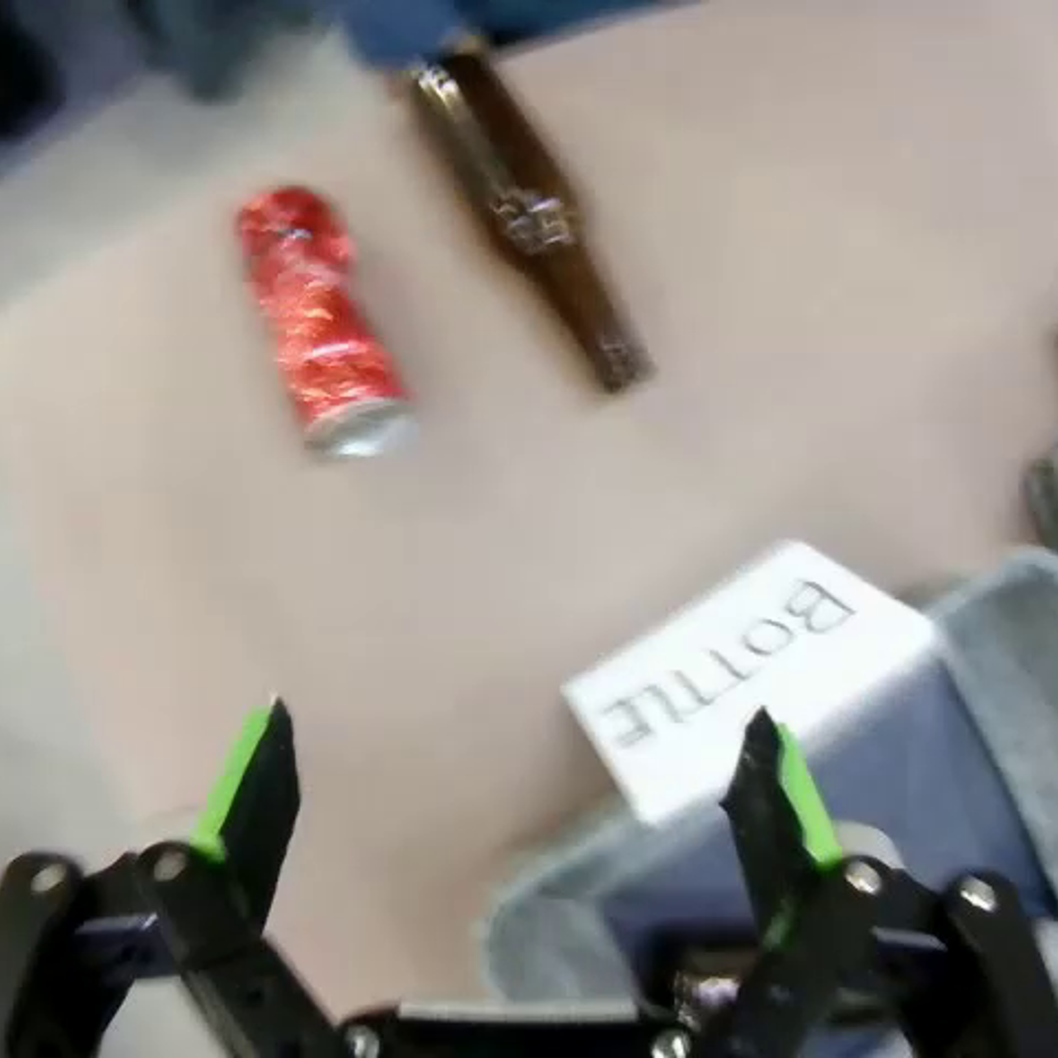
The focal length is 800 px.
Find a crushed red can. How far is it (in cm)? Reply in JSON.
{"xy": [338, 369], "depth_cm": 34.2}
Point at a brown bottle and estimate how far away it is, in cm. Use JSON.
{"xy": [510, 177], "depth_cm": 35.0}
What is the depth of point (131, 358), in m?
0.401
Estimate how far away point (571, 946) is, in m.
0.321
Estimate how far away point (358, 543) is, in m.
0.376
